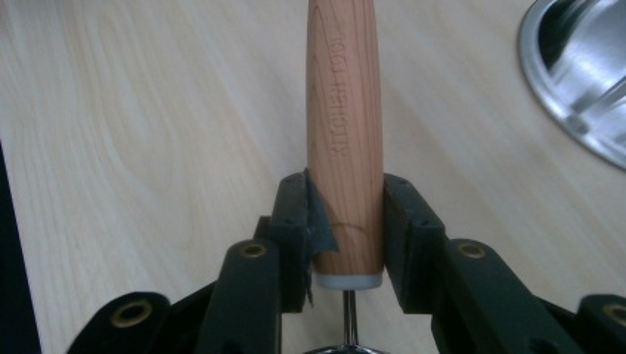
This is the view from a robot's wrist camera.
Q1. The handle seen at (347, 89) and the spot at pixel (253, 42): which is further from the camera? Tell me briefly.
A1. The spot at pixel (253, 42), I'd say.

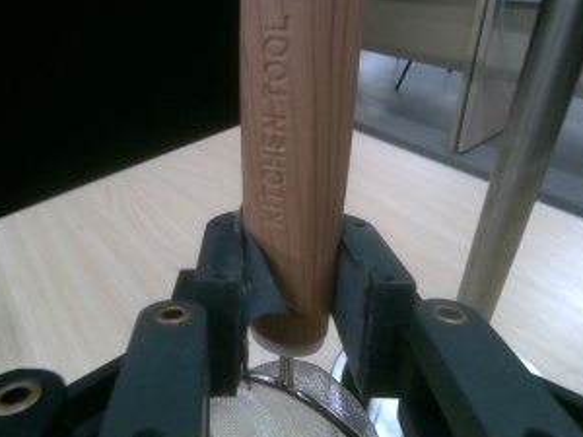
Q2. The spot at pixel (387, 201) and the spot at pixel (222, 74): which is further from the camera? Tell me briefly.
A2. The spot at pixel (222, 74), I'd say.

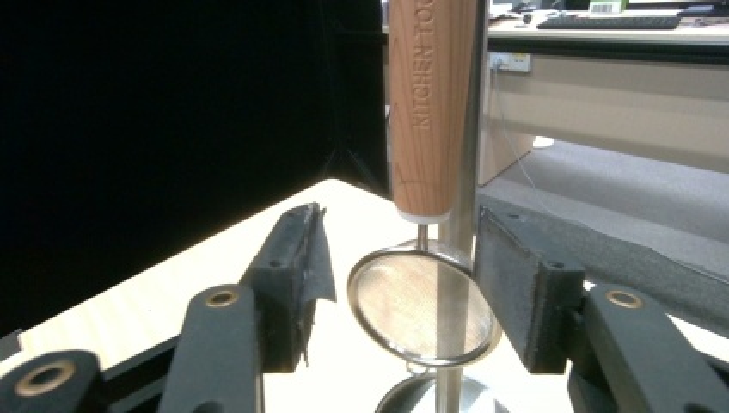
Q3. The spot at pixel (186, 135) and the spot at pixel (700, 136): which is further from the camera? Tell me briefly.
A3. The spot at pixel (700, 136), I'd say.

